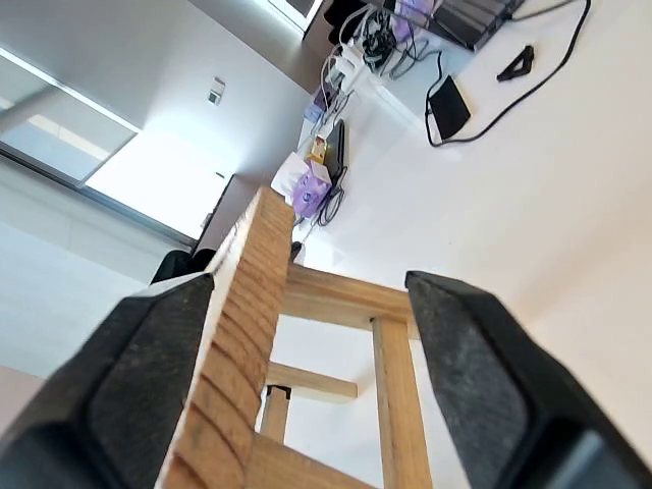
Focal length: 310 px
Give the depth of pixel (446, 101) relative to the camera.
Answer: approx. 52.7 centimetres
What is the distance between the camera and the crossbar at (336, 295)?
Answer: approx. 16.6 centimetres
Which object lies further away from the lens, pixel (259, 330) or pixel (106, 322)?
Answer: pixel (259, 330)
Can you estimate how far the crossbar at (336, 295) is from pixel (329, 225)?
Answer: approx. 59.4 centimetres
Find which of pixel (329, 225) and pixel (552, 468) lies farther from the camera.
Answer: pixel (329, 225)
